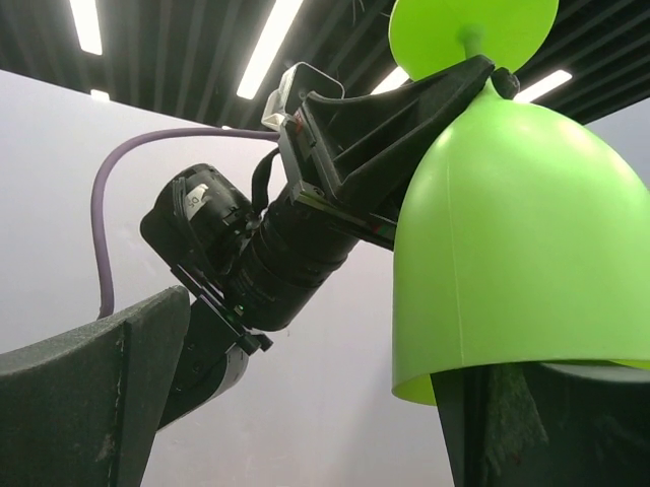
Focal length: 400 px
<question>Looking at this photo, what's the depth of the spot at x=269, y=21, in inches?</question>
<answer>84.9 in</answer>
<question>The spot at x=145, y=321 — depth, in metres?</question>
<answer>0.110 m</answer>
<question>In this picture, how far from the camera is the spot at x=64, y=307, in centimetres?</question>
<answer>60.2 cm</answer>
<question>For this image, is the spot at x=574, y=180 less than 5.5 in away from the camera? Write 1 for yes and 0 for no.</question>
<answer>1</answer>
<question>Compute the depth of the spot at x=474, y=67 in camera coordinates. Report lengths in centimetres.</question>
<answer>15.9 cm</answer>
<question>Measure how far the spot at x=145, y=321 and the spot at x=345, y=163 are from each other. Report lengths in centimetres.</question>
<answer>11.8 cm</answer>
